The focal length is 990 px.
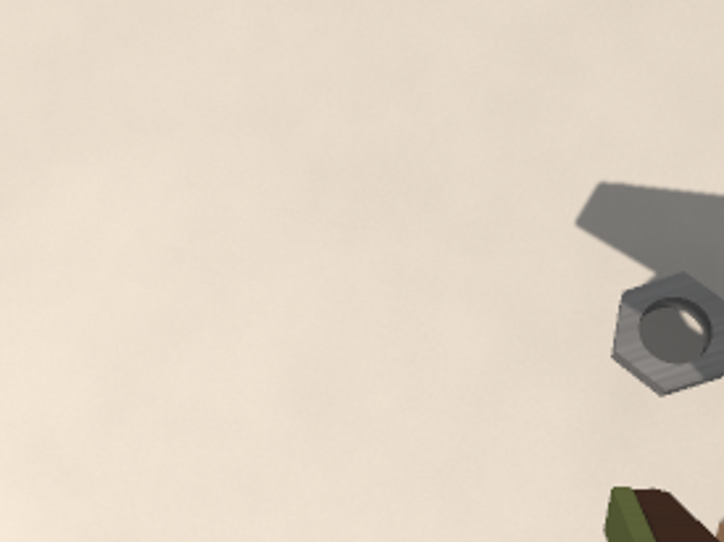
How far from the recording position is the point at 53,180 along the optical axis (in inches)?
9.00

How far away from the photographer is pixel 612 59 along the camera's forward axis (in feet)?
0.694

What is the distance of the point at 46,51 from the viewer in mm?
237

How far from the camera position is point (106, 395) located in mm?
214

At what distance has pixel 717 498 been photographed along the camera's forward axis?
18.9cm

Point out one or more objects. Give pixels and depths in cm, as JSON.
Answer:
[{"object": "nut", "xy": [691, 303], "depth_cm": 19.0}]
